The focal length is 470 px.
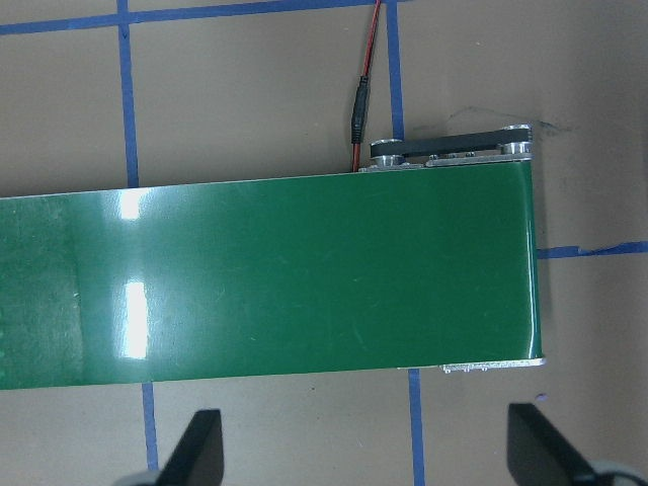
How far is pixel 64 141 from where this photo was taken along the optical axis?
16.68 inches

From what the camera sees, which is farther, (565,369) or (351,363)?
(565,369)

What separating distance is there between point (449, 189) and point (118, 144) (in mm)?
293

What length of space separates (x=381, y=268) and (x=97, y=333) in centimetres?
22.3

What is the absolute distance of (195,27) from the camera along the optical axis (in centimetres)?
42.0

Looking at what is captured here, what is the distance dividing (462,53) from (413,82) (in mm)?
50

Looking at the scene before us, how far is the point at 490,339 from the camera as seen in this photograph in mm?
354

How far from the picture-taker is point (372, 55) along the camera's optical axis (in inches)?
16.42

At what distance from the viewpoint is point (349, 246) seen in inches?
14.01

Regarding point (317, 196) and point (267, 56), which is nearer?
point (317, 196)

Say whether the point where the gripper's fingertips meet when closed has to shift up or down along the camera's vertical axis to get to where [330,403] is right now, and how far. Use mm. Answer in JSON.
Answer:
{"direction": "down", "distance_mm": 88}

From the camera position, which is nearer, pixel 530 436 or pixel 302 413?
pixel 530 436

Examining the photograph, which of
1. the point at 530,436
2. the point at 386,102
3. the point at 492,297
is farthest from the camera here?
the point at 386,102

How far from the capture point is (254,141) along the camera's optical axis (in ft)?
1.38

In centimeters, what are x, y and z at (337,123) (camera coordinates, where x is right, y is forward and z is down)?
(0.7, 41.9, -10.5)

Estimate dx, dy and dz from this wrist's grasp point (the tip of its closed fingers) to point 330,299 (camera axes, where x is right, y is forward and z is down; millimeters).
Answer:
(-10, 197, -15)

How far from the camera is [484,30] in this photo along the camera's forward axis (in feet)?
1.36

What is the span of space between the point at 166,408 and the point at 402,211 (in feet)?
0.92

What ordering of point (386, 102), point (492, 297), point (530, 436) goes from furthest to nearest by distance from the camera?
point (386, 102)
point (492, 297)
point (530, 436)

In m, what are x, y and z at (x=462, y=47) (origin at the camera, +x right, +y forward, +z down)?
(0.118, 0.416, -0.172)

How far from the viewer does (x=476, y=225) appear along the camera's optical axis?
35.4cm

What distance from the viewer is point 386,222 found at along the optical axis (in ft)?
1.16

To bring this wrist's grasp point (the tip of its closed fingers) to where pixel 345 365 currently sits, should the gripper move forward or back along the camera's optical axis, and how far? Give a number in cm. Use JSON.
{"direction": "forward", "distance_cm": 19.5}

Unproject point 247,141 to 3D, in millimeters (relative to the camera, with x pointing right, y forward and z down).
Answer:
(-74, 421, -89)

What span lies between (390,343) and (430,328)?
1.29 inches

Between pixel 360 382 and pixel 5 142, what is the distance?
391 mm

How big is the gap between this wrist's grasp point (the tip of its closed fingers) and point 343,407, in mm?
280
